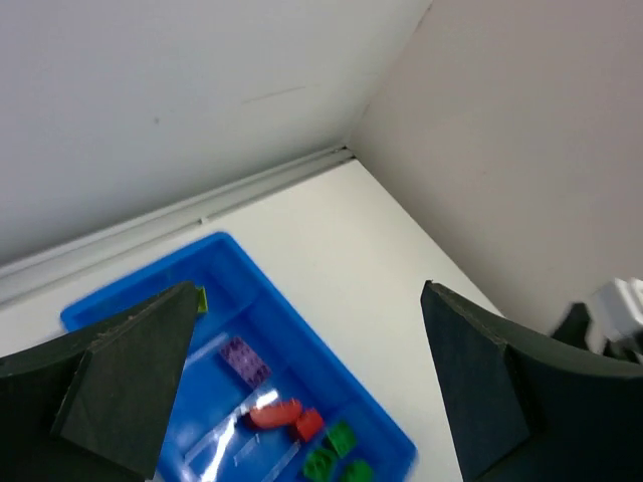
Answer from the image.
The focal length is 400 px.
<question>In order to align with the tray at pixel (296,325), should the arm translate left or right?
1) left 2) right</question>
<answer>1</answer>
<question>Along the approach axis only, how far from the fingertips to the tray at pixel (296,325)?
1) 22 cm 2) 14 cm</question>
<answer>2</answer>
